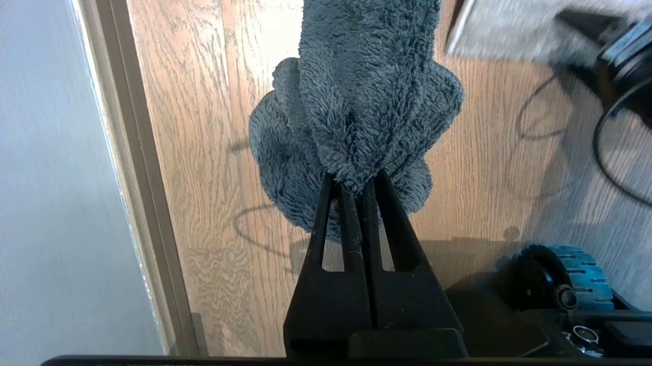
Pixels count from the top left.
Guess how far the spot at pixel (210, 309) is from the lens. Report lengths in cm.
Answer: It's roughly 65.0 centimetres from the lens.
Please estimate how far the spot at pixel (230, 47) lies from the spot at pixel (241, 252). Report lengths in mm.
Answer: About 338 millimetres, straight-line.
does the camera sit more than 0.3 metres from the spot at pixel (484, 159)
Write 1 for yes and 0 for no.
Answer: 1
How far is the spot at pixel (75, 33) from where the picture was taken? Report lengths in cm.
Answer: The camera is 36.8 centimetres from the spot at pixel (75, 33).
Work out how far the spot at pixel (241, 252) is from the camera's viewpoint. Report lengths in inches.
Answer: I'd say 23.3 inches.
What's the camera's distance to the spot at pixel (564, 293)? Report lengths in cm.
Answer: I'd estimate 44.7 centimetres.
